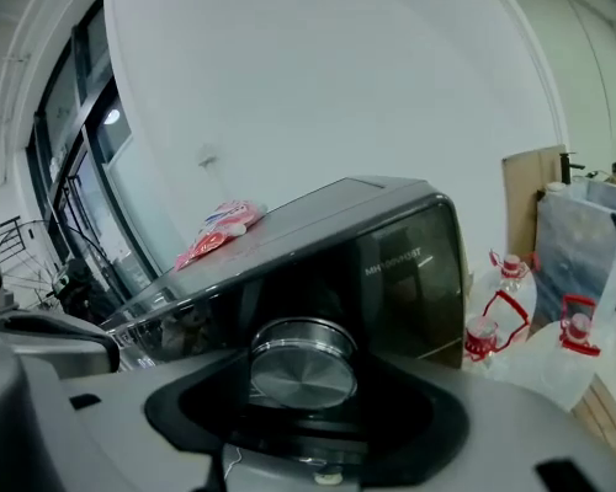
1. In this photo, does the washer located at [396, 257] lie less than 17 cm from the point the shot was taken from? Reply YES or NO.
YES
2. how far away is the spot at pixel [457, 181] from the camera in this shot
69.3 cm
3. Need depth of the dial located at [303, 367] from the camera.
8.2 cm
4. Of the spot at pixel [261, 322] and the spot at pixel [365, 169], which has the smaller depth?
The spot at pixel [261, 322]
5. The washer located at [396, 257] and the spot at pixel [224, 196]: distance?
92.4 cm
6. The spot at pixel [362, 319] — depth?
9.1 cm
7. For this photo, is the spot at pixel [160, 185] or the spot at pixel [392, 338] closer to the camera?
The spot at pixel [392, 338]
